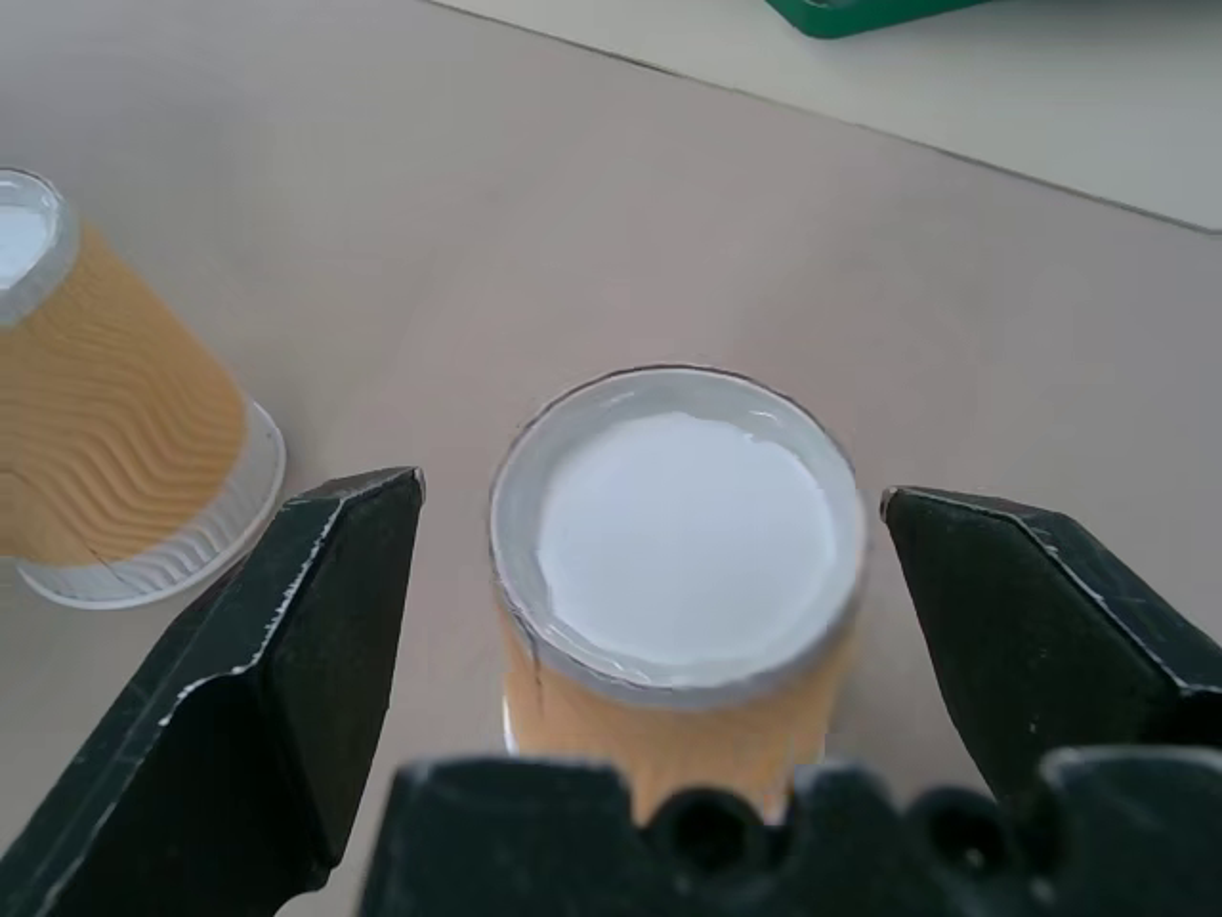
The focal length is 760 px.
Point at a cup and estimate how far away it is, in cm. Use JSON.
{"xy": [676, 516], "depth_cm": 10.7}
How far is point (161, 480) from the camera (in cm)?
18.2
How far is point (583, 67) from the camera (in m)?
0.35
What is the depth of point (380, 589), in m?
0.08
